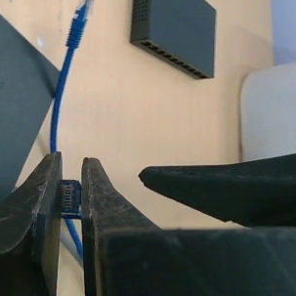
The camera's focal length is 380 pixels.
Of point <48, 29> and point <31, 234>, nearest the camera position is point <31, 234>.
Of point <37, 54> and point <220, 35>, the one sitting further away is point <220, 35>.
The estimated depth of point <58, 135> from the camera is 33 centimetres.
Relative to the camera, point <237, 180> sits at a depth of 19 centimetres.
The Euclidean distance from point <237, 180> to point <37, 54> measures 17 centimetres.
